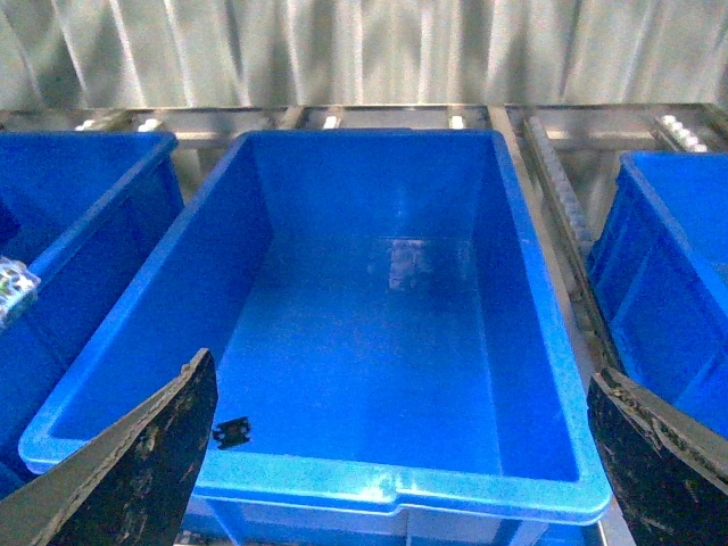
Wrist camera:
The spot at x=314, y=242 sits 73.2 cm from the camera.
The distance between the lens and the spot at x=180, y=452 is 8.4 cm.
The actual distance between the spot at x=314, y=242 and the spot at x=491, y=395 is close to 37.5 cm.
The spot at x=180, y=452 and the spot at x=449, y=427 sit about 41.7 cm from each other.
